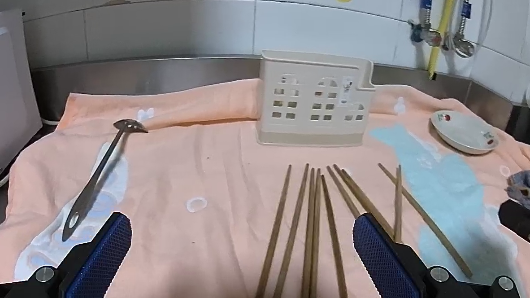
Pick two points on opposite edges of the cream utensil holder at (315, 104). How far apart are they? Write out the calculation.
Physical size: about 15.2 cm
Edge pixels: (314, 145), (319, 54)
Apparent size = sqrt((319 - 314)^2 + (145 - 54)^2) = 91 px
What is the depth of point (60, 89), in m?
0.465
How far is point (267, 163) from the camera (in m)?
0.403
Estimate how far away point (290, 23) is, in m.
0.492
